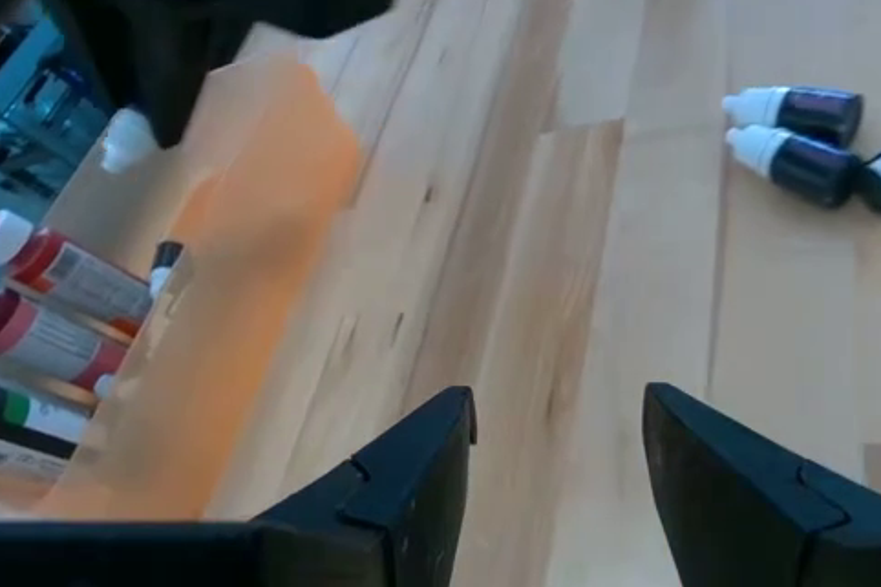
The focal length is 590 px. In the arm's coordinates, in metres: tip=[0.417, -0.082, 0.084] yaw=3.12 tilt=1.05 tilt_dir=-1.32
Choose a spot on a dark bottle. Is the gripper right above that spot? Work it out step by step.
Dark bottle: pixel (817, 112)
Where the gripper would land: (667, 537)
Offset right in the image ≈ 0.077 m
Offset up in the image ≈ 0.126 m
Image right, in the arm's axes = (cos(yaw), sin(yaw)) = (cos(3.12), sin(3.12)) = (-1.000, 0.022)
Image up, in the arm's axes = (-sin(yaw), cos(yaw)) = (-0.022, -1.000)
Move = offset right * image right + offset up * image up = 0.077 * (-1.000, 0.022) + 0.126 * (-0.022, -1.000) = (-0.080, -0.124) m
Target = tip + move = (0.417, -0.082) + (-0.080, -0.124) = (0.337, -0.206) m
Distance to move = sqrt((-0.080)^2 + (-0.124)^2) = 0.148 m
Lined up (within 0.02 m)? 0.148 >= 0.02, so no
